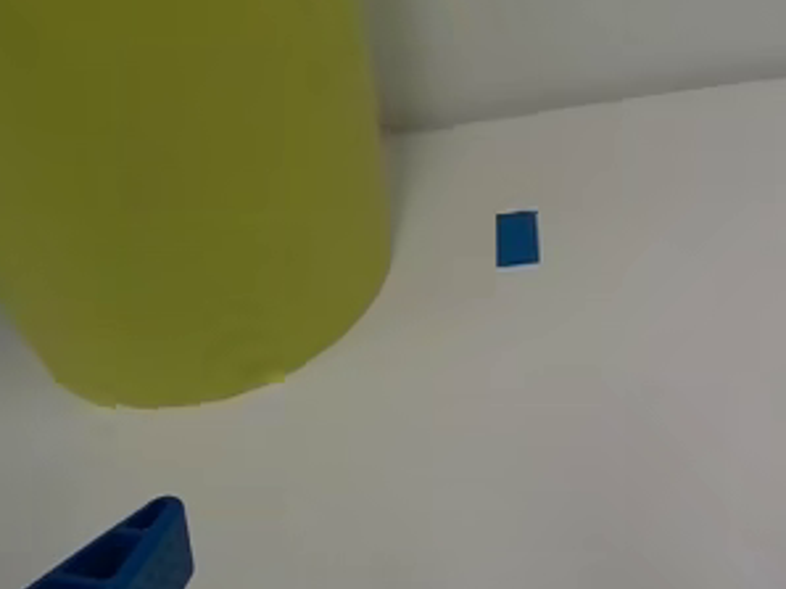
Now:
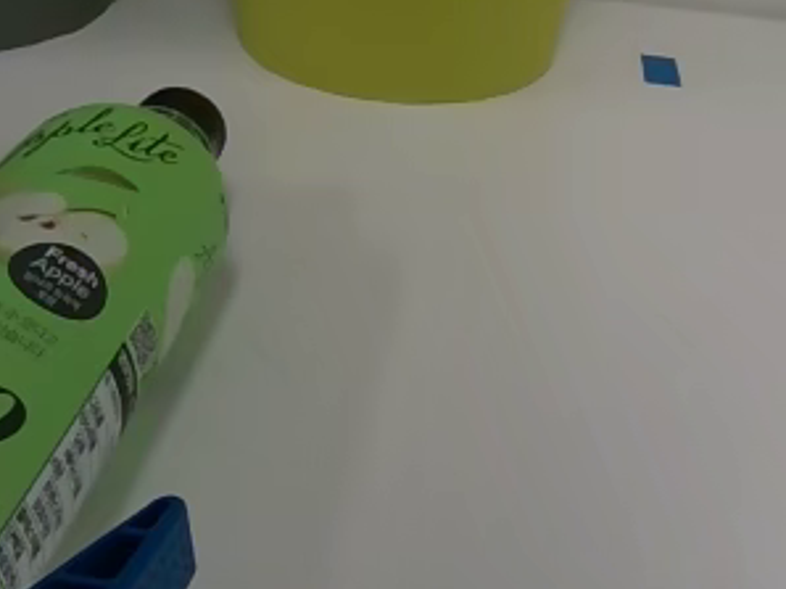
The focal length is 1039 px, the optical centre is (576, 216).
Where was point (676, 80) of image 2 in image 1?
[533, 248]
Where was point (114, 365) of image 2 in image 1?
out of view
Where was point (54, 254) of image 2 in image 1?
out of view
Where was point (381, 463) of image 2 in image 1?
out of view
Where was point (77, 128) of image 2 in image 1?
out of view
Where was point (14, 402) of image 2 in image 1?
out of view
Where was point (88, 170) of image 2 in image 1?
out of view
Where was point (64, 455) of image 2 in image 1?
out of view
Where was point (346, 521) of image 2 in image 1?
out of view
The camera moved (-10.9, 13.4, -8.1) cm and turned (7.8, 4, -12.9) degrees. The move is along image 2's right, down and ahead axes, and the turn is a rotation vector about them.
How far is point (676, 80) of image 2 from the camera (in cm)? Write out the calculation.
Match in image 1: (533, 248)
Lens distortion: small
Without the rotation = (533, 248) rotated by (-7.8, -4, 12.9) degrees = (437, 372)
Parallax in y = 372 − 80 = 292 px
Pixels from centre = 372 − 216 = 156 px
Depth = (focal length × move down − pixels from centre × move ahead) ÷ parallax = (1039 × 13.4 − 156 × (-8.1)) ÷ 292 = (13922.6 − (-1263.6)) ÷ 292 = 15186.2 ÷ 292 = 52.0 cm
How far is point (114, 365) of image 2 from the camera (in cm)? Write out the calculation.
Match in image 1: out of view, so can't triangulate
Depth ≈ 22.9 cm
